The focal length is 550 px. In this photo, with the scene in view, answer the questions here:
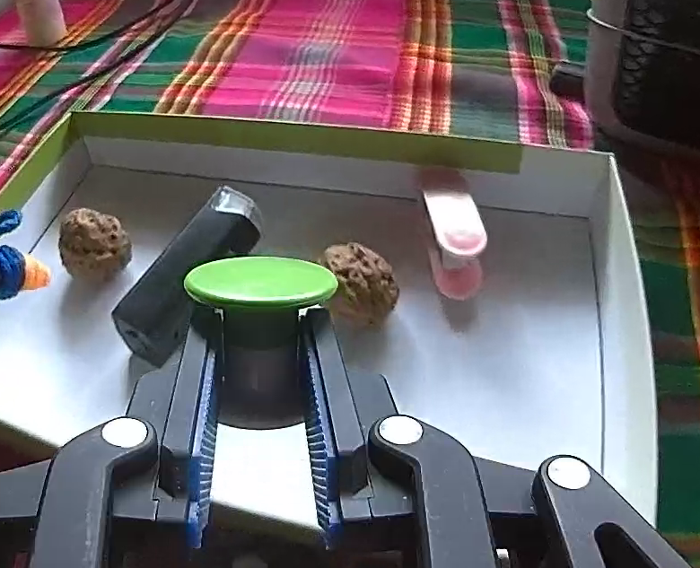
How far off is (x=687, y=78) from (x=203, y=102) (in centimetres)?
24.9

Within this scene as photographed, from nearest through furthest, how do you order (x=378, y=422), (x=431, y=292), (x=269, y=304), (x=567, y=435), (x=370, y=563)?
(x=378, y=422), (x=269, y=304), (x=370, y=563), (x=567, y=435), (x=431, y=292)

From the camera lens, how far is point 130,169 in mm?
246

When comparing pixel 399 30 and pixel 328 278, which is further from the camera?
pixel 399 30

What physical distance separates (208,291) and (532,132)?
0.208 meters

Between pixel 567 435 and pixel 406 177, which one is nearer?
pixel 567 435

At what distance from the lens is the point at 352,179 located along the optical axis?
8.90 inches

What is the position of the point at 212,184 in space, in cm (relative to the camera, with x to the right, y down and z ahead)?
(-6.2, -4.4, 23.9)

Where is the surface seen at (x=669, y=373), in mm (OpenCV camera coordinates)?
(118, 37, 179)

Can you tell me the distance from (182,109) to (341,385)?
232 millimetres

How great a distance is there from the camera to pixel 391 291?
0.606 ft

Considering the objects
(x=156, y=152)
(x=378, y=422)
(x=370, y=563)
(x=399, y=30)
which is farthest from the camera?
(x=399, y=30)

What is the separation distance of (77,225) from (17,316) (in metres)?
0.050

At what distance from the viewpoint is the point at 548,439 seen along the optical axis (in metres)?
0.167

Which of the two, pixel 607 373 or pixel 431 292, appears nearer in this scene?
pixel 607 373

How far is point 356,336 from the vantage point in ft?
0.635

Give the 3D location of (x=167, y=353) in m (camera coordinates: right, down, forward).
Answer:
(-0.061, 0.025, 0.181)

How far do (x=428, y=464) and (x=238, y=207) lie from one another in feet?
0.453

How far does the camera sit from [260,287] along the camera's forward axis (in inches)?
4.50

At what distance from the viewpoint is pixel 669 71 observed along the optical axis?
20.5cm

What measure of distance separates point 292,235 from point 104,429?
149 mm

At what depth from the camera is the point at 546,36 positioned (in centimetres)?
32.2

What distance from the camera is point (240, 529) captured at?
0.134m
